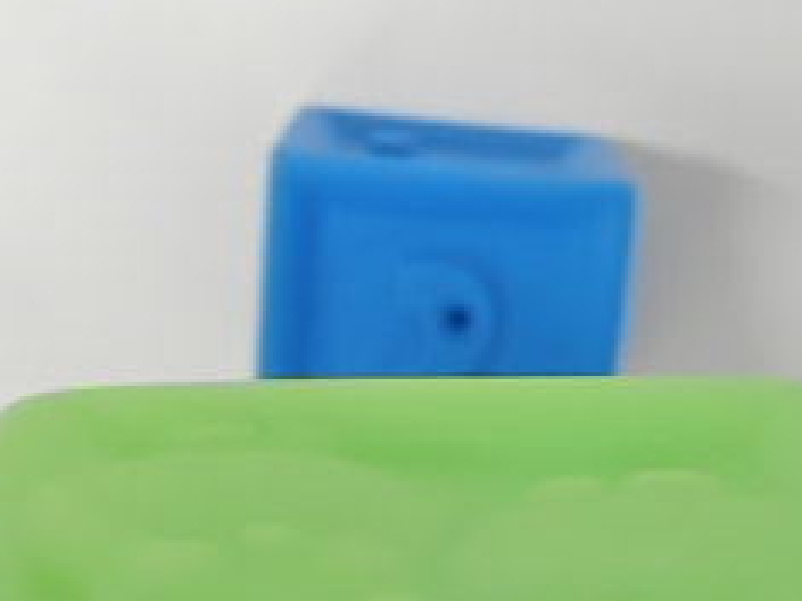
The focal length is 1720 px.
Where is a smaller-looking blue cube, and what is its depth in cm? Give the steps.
Pixel: (445, 250)
Edges: (263, 241), (628, 263)
Apparent size = √((628 − 263)² + (263 − 241)²) = 366 px
Physical size ≈ 5.4 cm
Depth = focal length × physical size / apparent size = 1720 × 5.4 / 366 = 25.4 cm
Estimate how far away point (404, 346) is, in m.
0.260
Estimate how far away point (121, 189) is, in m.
0.306
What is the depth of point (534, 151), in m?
0.286
